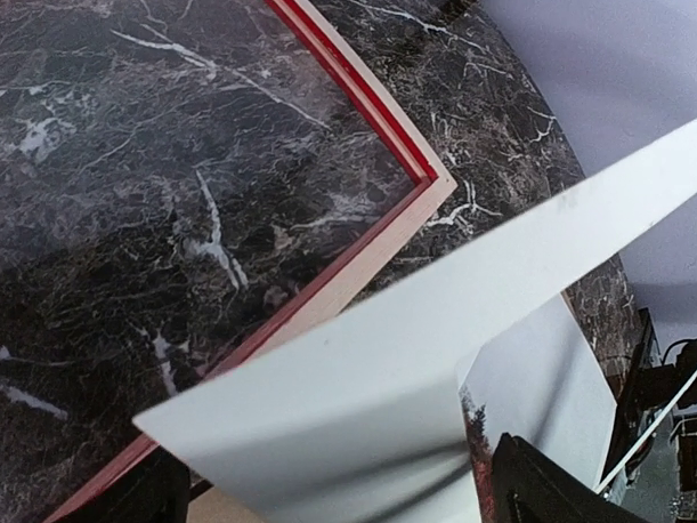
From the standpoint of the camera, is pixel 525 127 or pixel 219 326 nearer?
pixel 219 326

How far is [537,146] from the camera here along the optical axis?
1.584ft

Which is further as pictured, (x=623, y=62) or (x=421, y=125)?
(x=623, y=62)

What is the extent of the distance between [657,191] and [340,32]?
12.67 inches

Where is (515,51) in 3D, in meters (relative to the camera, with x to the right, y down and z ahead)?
(0.301, -0.372, 0.590)

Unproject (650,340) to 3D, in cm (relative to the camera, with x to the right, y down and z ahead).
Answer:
(57.9, 15.1, 58.4)

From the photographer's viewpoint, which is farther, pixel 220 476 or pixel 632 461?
pixel 632 461

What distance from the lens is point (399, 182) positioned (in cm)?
29.3

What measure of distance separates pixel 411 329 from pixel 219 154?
0.622 ft

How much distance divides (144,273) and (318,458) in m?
0.14

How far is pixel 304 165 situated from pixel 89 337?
0.538 ft

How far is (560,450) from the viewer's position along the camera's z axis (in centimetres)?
31.3

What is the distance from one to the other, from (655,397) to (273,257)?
0.58 metres

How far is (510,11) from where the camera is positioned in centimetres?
62.2

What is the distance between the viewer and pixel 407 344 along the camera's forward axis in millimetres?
63

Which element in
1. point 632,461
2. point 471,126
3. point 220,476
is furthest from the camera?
point 632,461

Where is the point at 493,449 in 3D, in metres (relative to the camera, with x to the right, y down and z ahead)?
(0.112, 0.143, 0.262)

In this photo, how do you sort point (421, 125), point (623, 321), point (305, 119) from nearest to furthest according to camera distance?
1. point (305, 119)
2. point (421, 125)
3. point (623, 321)

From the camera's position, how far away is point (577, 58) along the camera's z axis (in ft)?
1.87

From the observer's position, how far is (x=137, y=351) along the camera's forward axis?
16.1cm

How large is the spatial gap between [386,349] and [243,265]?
15.6 cm

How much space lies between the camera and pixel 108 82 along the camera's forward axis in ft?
0.61

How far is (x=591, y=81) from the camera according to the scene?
1.873ft
